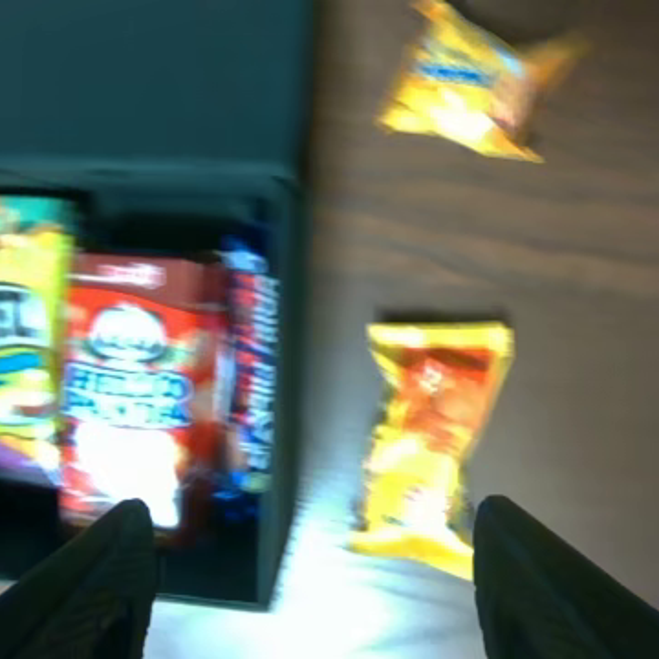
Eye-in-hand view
1. Is it an upward or downward move in the gripper's image to point at the lid at pixel 33,92?
(1) down
(2) up
2
2. Do we move right or left to line up with the yellow packet at pixel 445,363?
(1) right
(2) left
1
3. Along the approach direction, how far must the gripper still advance to reach the lid at pixel 33,92?
(1) 35 centimetres
(2) 63 centimetres
(3) 19 centimetres
3
4. The lid at pixel 33,92, left of the hand or right of it?
(1) left
(2) right
1
